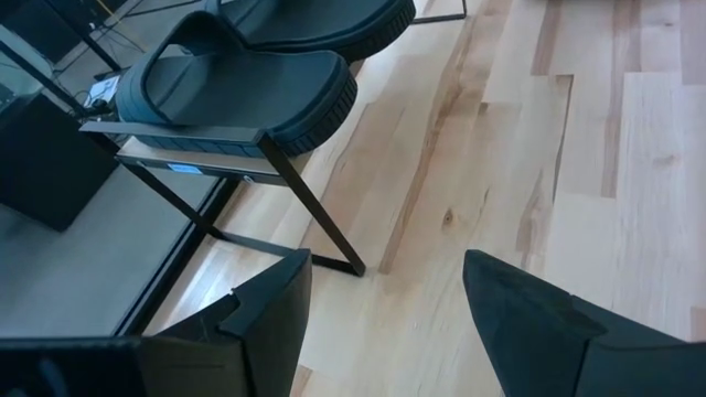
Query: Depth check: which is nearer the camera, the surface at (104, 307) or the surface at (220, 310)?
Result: the surface at (220, 310)
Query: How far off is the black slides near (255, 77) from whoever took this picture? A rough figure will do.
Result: 24 centimetres
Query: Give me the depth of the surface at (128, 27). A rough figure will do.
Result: 336 centimetres
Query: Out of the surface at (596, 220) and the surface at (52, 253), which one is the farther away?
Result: the surface at (52, 253)
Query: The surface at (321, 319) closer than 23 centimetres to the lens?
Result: no
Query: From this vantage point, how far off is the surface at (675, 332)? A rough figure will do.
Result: 22 centimetres
